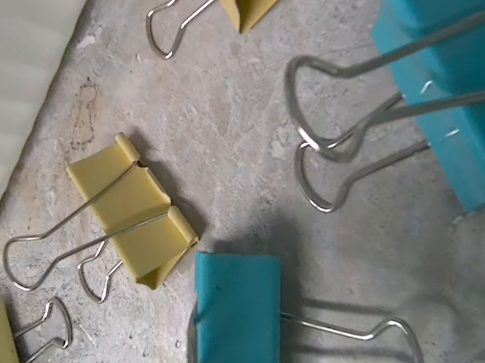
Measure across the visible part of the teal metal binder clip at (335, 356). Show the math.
Real size ≈ 6.1 cm
Opposite edges: (190, 347), (422, 362)
Size in pixels = √((422 − 190)² + (362 − 347)²) = 232 px
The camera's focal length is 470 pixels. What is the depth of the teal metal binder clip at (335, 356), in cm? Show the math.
Depth = focal length × real size ÷ size in pixels = 470 × 6.1 ÷ 232 = 12.4 cm
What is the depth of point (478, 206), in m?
0.105
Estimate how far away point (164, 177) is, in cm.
16.6
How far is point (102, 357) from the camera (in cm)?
18.4
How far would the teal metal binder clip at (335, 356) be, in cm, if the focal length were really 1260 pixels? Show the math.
Depth = focal length × real size ÷ size in pixels = 1260 × 6.1 ÷ 232 = 33.1 cm
